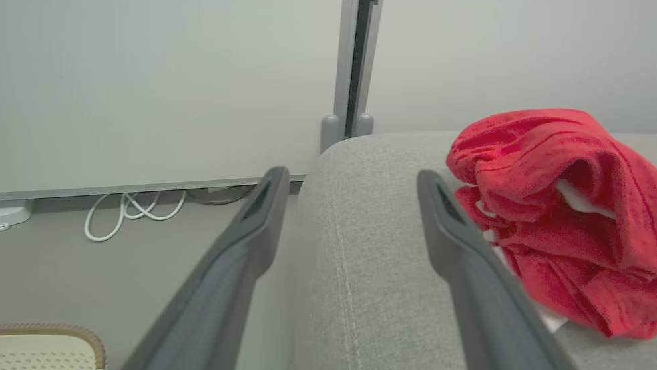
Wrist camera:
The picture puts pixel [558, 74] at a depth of 705 mm.
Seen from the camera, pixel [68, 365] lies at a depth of 448 mm.
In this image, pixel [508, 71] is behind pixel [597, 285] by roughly 498 mm.
